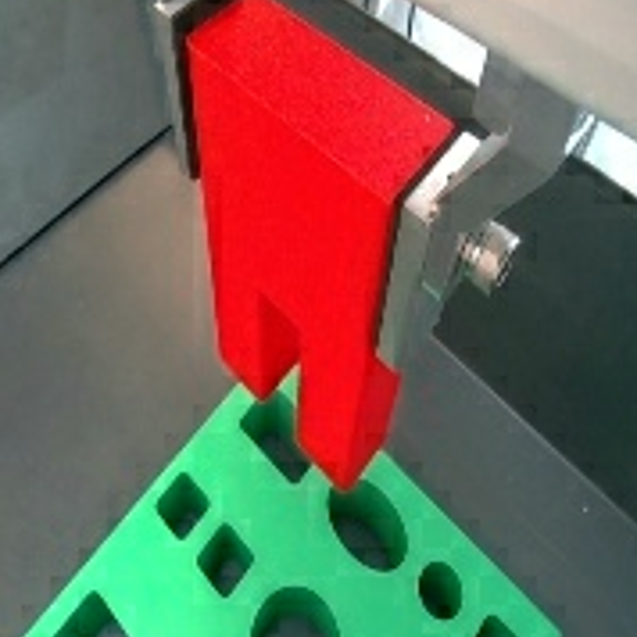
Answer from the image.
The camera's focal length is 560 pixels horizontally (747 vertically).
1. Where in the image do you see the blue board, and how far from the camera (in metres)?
not in frame
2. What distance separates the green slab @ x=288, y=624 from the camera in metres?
0.362 m
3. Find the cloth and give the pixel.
no cloth visible
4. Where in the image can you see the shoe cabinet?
no shoe cabinet visible
